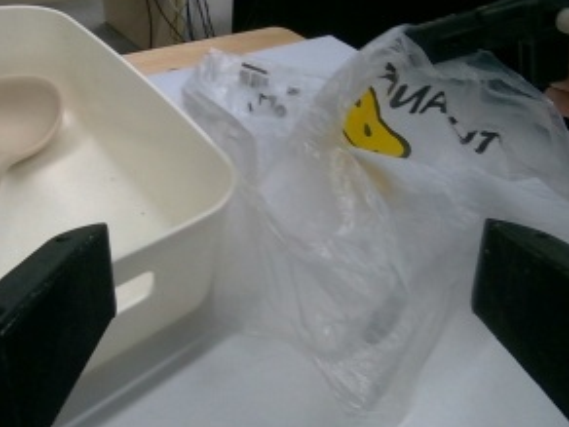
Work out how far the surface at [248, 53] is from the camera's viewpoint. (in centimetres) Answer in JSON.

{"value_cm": 59.7}

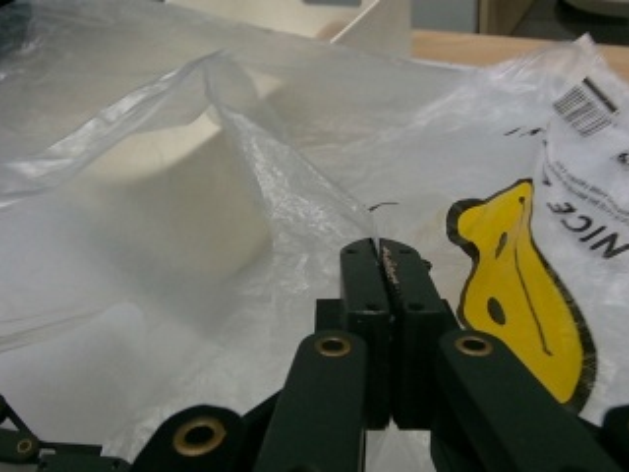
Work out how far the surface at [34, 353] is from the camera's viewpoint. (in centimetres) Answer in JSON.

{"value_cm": 26.4}

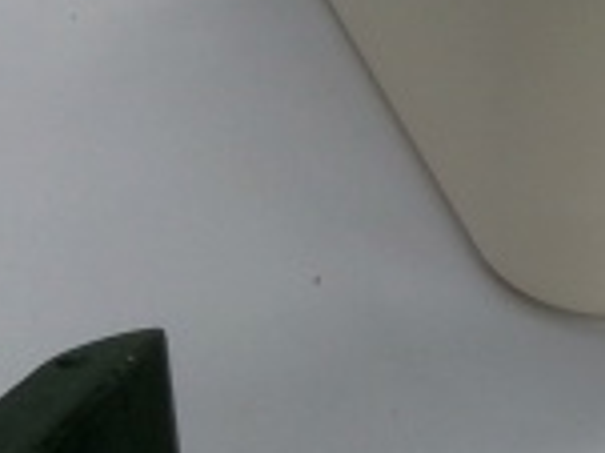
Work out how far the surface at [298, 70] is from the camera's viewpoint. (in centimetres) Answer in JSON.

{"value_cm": 28.8}

